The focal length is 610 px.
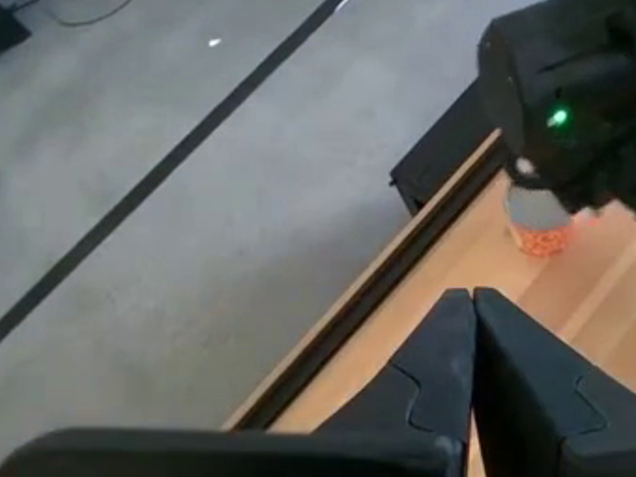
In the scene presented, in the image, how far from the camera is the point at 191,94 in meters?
2.194

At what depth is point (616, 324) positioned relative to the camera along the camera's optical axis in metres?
0.497

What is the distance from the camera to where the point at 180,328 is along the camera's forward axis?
69.09 inches

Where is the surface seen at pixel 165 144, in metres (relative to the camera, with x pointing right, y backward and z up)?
(-0.502, -2.125, 0.318)

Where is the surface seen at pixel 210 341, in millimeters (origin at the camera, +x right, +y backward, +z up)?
(-278, -1697, -273)

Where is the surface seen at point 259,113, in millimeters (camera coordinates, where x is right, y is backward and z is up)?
(-186, -2030, 414)

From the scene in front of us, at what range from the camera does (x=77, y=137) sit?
7.574ft

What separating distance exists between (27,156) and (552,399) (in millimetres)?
2554

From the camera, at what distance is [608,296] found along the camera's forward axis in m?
0.510

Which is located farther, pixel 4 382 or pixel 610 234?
pixel 4 382

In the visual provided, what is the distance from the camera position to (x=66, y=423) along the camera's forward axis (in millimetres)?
1757

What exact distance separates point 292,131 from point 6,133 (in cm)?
122.1

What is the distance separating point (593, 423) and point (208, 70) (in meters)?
2.286

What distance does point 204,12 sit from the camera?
2.380 metres

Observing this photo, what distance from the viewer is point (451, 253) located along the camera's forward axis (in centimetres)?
58.5

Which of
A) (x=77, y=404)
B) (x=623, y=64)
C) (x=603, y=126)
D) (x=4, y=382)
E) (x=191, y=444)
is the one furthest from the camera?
(x=4, y=382)

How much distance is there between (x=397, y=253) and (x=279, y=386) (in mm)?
167

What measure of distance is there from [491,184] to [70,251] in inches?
68.48

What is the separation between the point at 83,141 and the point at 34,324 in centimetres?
68.5

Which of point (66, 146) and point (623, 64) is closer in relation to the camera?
point (623, 64)

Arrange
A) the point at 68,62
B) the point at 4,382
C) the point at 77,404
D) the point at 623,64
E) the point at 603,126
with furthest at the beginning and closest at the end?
the point at 68,62, the point at 4,382, the point at 77,404, the point at 603,126, the point at 623,64

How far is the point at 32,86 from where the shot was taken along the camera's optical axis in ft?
8.385

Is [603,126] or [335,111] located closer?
[603,126]
